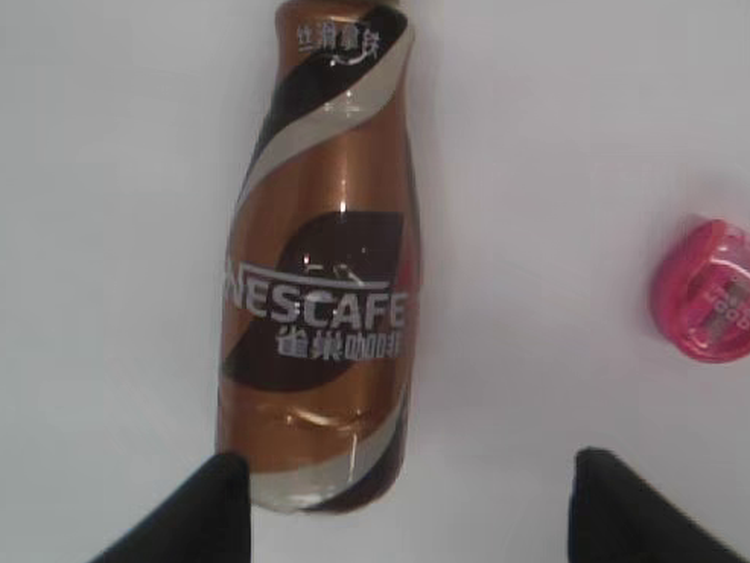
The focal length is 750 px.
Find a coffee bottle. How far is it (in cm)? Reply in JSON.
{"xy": [323, 250], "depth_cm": 18.9}
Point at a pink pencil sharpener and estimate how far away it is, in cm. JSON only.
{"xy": [724, 291], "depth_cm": 22.8}
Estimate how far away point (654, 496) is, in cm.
10.2
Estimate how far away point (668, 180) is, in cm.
23.7
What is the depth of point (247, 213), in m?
0.196
